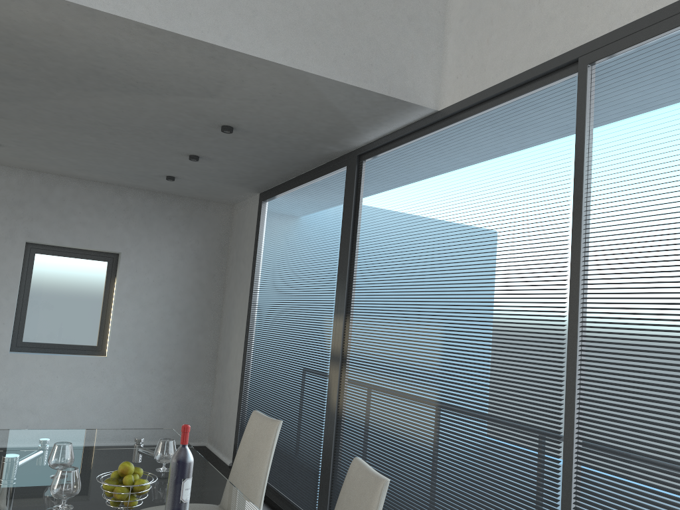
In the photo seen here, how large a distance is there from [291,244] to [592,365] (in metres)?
3.23

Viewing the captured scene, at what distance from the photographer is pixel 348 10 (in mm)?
3127

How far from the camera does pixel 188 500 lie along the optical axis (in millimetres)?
1958

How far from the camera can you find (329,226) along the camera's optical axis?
4482 mm

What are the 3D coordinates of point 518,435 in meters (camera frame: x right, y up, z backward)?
(0.76, -0.77, -2.53)

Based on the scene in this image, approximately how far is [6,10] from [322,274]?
262 cm

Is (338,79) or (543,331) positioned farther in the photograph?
(338,79)

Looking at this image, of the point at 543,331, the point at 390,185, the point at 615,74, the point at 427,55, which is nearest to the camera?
the point at 615,74

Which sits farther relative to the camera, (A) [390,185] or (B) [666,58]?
(A) [390,185]

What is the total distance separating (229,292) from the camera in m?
6.50

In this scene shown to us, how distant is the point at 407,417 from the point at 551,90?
184 centimetres

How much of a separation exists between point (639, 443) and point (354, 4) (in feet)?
8.12

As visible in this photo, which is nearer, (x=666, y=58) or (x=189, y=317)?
(x=666, y=58)

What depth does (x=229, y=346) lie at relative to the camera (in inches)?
246

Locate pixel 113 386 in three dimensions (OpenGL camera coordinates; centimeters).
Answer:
(-235, -136, -609)

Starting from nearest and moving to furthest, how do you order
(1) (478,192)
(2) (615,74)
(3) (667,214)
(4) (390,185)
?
(3) (667,214)
(2) (615,74)
(1) (478,192)
(4) (390,185)

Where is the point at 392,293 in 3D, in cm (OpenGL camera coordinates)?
(32, -23, -360)

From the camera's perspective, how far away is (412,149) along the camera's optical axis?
361 cm

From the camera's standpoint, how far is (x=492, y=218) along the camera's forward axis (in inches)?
112

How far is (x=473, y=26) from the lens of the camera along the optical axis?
10.4 feet

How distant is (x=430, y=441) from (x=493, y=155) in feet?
4.89

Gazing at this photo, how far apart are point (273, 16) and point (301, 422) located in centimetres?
289

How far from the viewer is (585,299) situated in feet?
7.58
